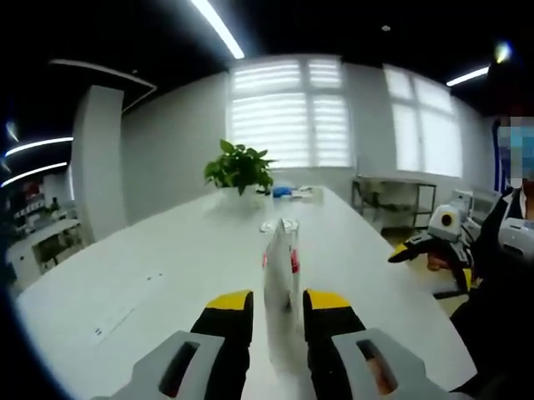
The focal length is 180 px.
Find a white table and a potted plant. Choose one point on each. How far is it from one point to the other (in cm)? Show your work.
White table: at (168, 275), depth ≈ 34.9 cm
Potted plant: at (240, 167), depth ≈ 83.0 cm
Gap across the image ≈ 37.6 cm
Depth gap = 83.0 - 34.9 = 48.1 cm
Straight-line distance = √(gap across the image² + depth gap²) = √(37.6² + 48.1²) = 61.1 cm
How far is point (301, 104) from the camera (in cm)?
203.8
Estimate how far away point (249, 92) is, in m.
2.050
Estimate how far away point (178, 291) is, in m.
0.298
